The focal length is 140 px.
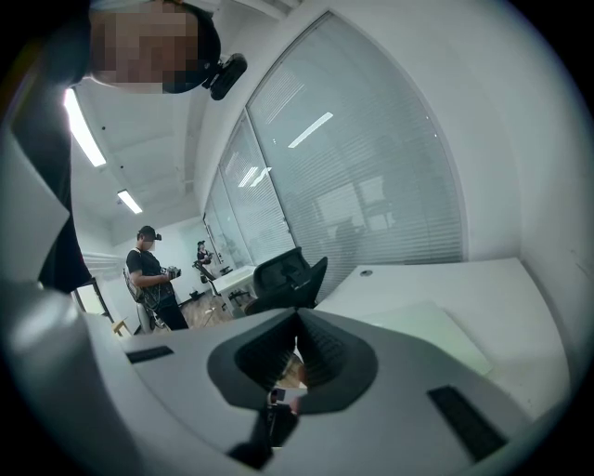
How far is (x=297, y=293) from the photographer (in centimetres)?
68.1

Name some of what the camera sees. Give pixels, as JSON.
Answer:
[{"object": "folder", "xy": [436, 334]}]

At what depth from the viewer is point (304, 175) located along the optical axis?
863mm

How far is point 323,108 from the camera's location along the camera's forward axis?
1.971 ft

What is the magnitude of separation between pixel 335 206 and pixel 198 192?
3813 mm

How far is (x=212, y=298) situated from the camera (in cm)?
311.8

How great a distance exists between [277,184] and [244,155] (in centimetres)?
58.8

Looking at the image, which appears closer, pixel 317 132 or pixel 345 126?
pixel 345 126

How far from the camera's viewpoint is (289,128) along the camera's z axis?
0.798 meters

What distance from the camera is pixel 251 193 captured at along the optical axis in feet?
4.539

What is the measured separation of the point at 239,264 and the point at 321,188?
2.175m

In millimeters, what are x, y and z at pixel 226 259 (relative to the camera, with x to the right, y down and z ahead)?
(-1668, 497, 3033)

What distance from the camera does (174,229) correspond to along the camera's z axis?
3221 millimetres

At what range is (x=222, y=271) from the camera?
2.704m

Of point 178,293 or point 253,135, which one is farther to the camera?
point 178,293

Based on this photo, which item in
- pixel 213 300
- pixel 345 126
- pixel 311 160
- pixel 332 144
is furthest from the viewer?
pixel 213 300

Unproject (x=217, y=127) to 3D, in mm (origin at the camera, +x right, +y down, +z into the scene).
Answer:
(-1094, -1492, 1445)

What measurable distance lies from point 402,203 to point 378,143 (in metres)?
0.294
